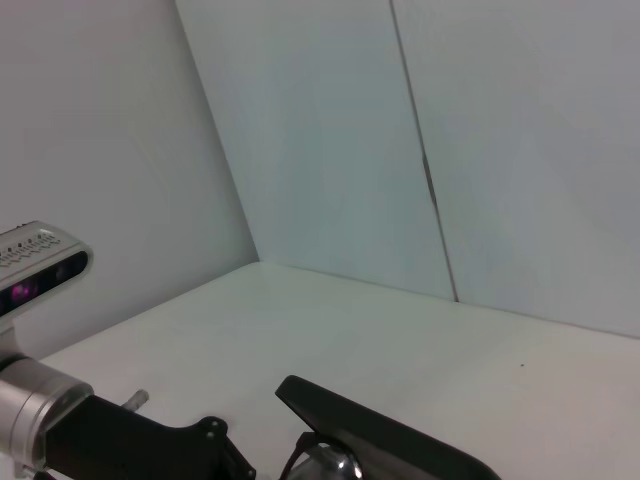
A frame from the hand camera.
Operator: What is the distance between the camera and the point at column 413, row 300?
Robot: 66.4cm
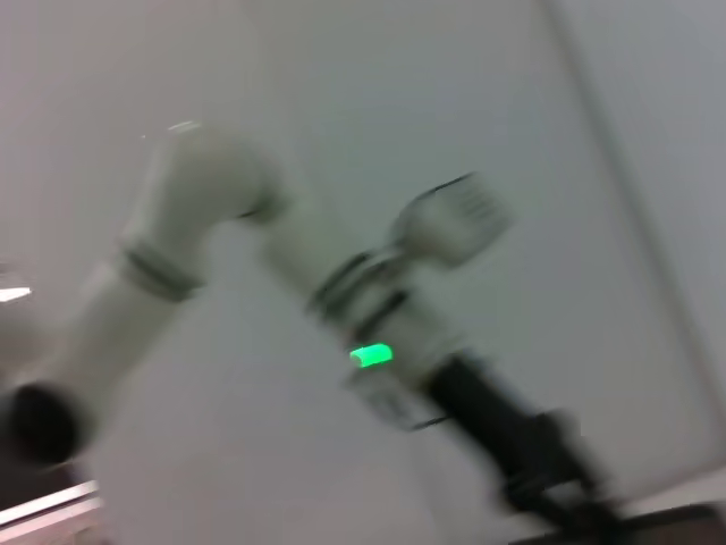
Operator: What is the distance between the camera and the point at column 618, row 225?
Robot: 89.1cm
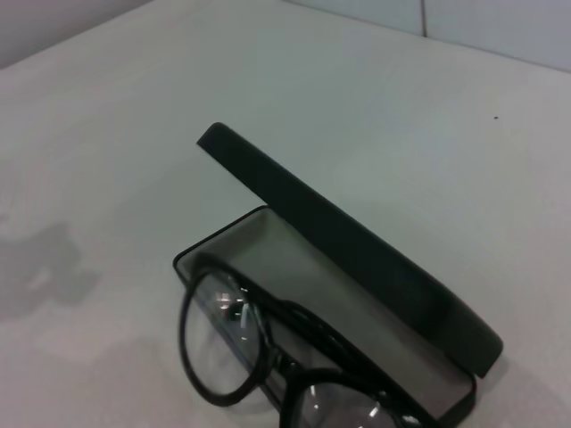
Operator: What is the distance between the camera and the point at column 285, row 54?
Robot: 52.2cm
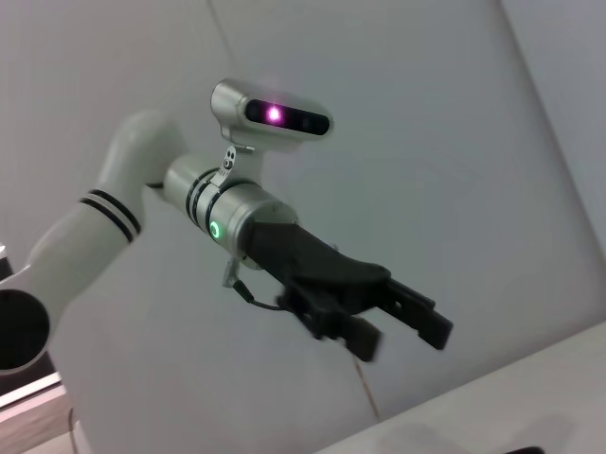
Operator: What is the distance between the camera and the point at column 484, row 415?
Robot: 68.9cm
